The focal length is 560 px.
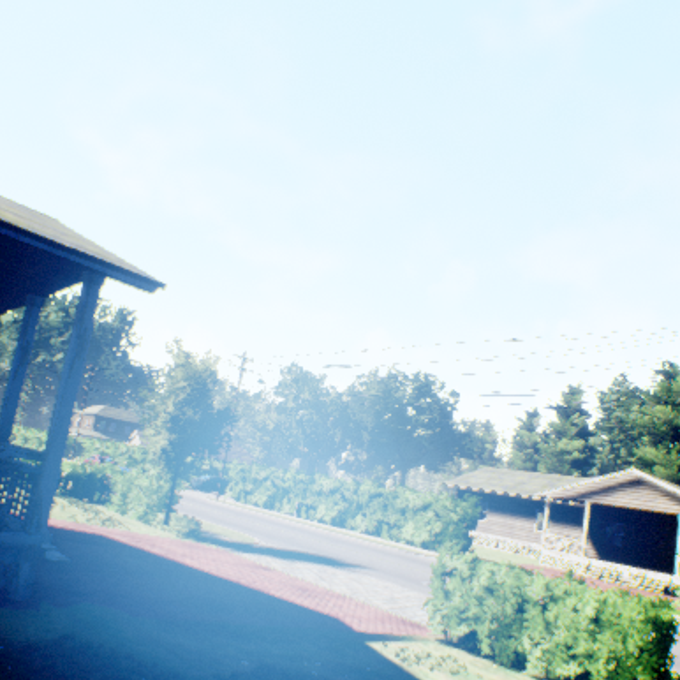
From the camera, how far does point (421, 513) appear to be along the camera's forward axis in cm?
3154

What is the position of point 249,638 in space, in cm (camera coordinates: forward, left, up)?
(795, 138, -455)

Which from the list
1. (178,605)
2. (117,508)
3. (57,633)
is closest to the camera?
(57,633)

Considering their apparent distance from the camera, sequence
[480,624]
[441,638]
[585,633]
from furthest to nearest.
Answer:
1. [441,638]
2. [480,624]
3. [585,633]

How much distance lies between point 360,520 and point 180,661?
30480mm

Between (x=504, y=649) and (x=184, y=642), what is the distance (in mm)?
6678

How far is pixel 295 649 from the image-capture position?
7.83 m

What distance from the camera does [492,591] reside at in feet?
34.9

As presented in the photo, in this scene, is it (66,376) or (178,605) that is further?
(178,605)

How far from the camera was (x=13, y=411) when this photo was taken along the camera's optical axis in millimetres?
8598

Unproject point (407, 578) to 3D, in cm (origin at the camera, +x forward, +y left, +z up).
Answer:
(1904, -234, -846)

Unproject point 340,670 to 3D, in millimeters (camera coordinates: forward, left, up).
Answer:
(7074, -7, -4457)

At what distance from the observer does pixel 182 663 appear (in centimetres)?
520

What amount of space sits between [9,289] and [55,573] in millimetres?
4593

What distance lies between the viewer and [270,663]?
6196 millimetres

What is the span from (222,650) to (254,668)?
40.3 inches

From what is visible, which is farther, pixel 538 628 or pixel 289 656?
pixel 538 628

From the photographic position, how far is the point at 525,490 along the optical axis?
1685 inches

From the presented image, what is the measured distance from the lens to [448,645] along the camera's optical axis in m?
10.9

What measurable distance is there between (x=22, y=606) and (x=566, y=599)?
8.57 meters

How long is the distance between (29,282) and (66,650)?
18.3 ft

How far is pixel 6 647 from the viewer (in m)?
4.76

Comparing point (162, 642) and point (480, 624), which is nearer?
point (162, 642)
